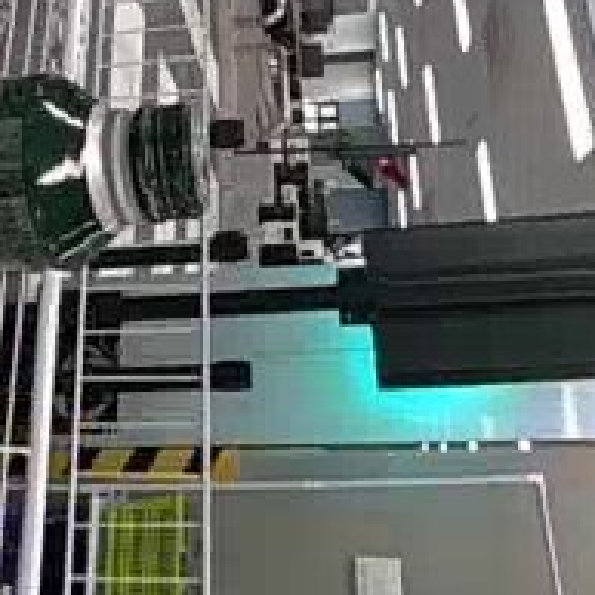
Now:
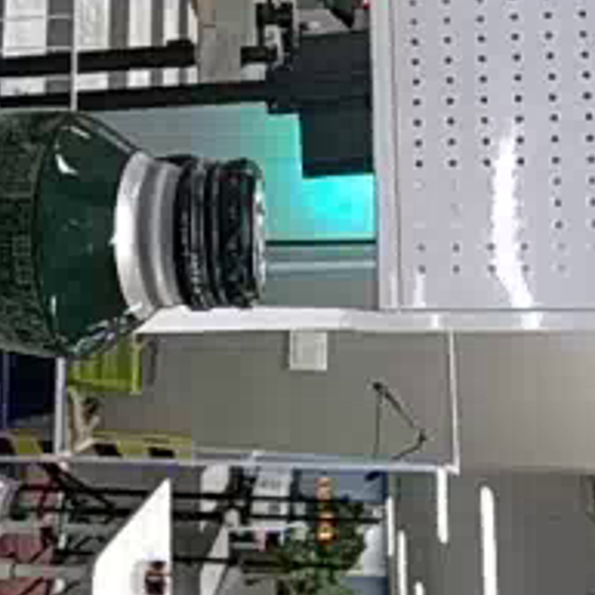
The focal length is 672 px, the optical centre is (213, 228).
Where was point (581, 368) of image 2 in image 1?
out of view
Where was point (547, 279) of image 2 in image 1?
out of view
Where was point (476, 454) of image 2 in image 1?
out of view
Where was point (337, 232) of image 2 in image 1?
[404, 434]
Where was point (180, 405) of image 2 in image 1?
out of view
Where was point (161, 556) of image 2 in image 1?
out of view
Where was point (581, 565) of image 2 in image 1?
out of view
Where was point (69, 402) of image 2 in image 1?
out of view
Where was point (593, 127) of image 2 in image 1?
out of view
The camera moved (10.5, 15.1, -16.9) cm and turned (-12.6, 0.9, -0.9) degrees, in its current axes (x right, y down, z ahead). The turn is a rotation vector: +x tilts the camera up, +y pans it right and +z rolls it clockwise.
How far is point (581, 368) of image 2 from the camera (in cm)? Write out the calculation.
Match in image 1: out of view, so can't triangulate
Depth by eye ≈ 196.4 cm
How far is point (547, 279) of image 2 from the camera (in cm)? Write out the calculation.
Match in image 1: out of view, so can't triangulate
Depth by eye ≈ 47.0 cm
